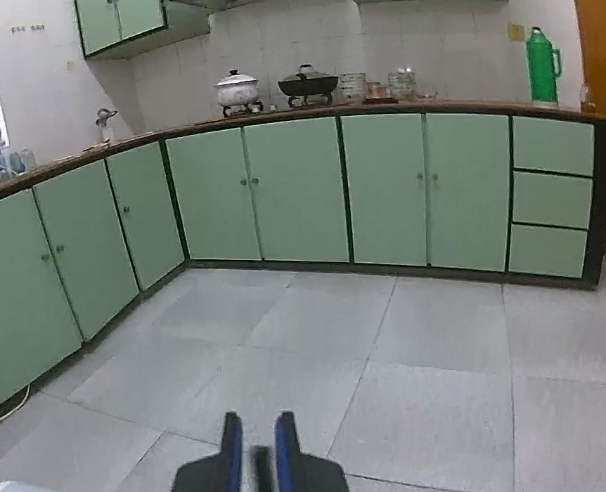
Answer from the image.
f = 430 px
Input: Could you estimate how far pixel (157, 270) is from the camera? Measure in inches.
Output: ~85 inches
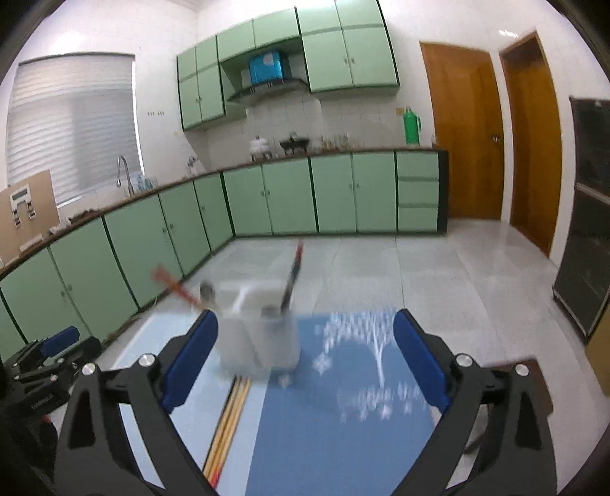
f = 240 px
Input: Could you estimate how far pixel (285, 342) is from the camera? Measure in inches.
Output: ~13 inches
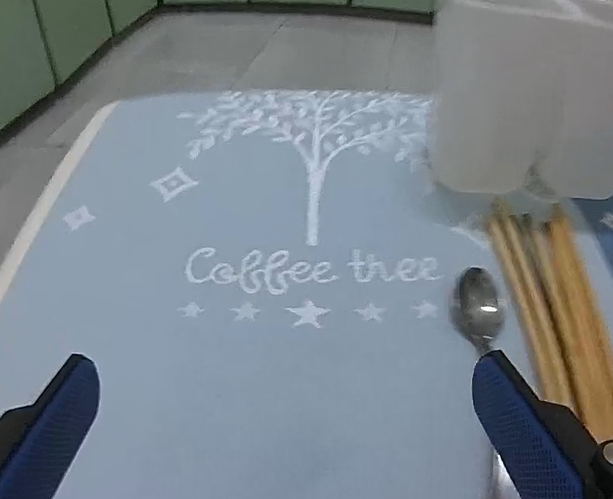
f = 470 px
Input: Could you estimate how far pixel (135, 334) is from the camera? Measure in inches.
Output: ~9 inches
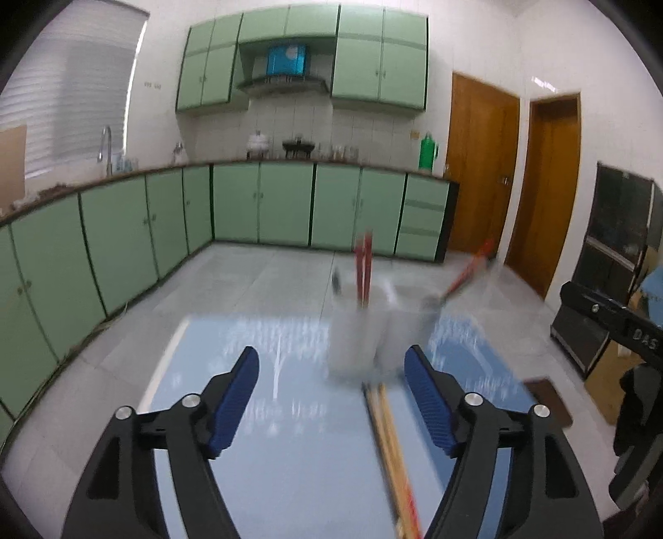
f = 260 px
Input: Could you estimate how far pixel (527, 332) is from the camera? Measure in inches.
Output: ~52 inches
